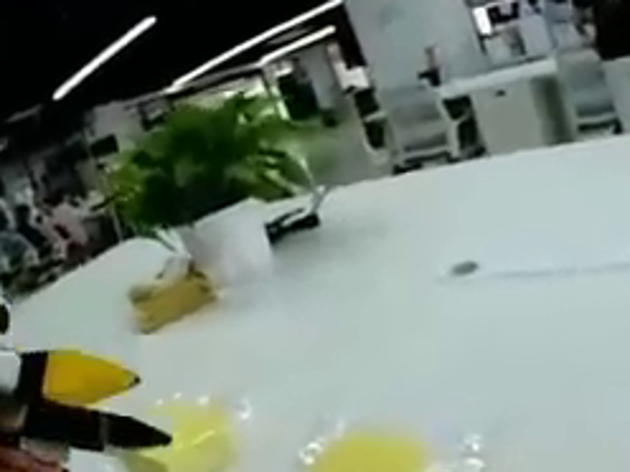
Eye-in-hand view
Does moving the plant to the image centre require decreasing its x-coordinate?

no

Which side of the frame should the arm head for if it wants to avoid the plant: left or right?

right

